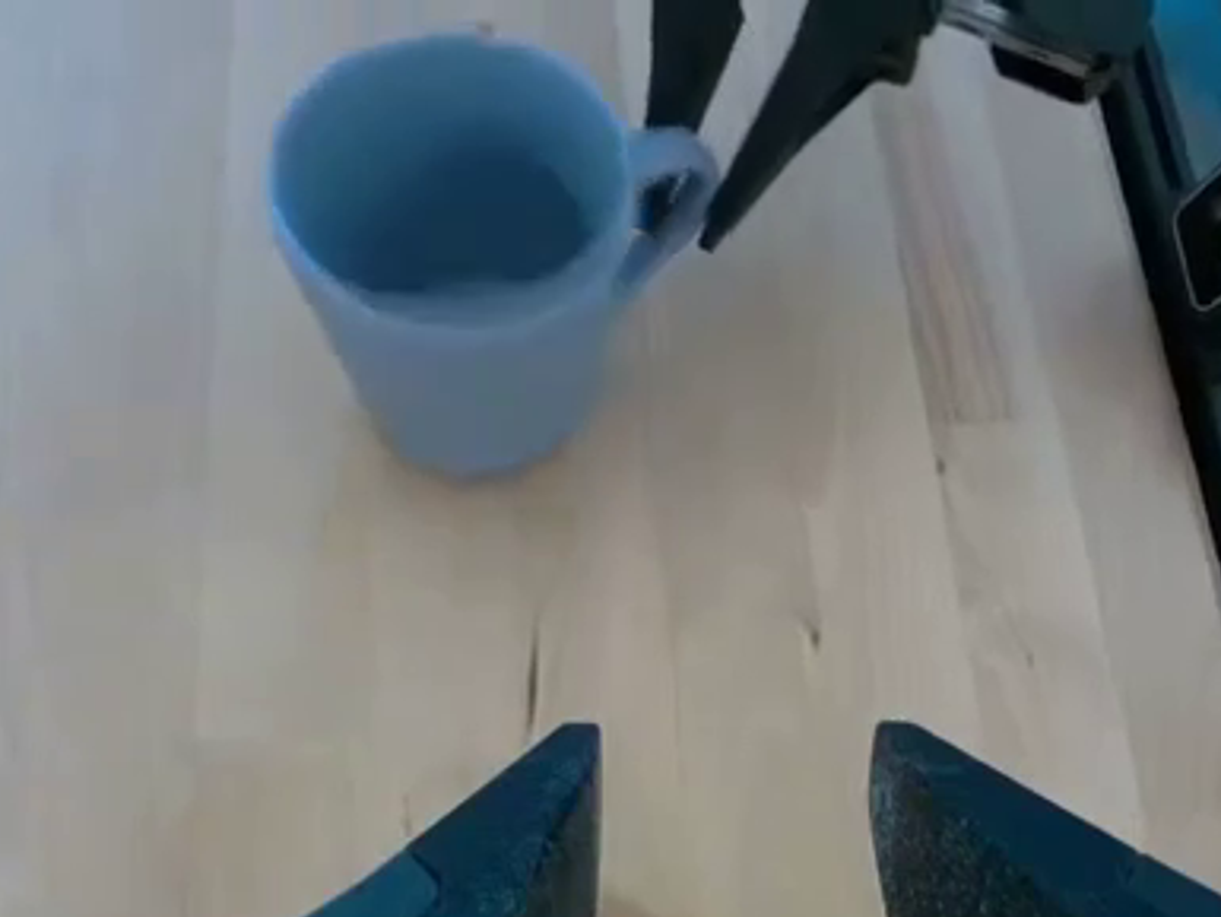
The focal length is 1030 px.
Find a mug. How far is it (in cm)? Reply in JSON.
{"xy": [461, 172], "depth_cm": 29.2}
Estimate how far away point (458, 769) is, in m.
0.299
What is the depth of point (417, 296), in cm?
32.2
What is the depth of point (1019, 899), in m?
0.072
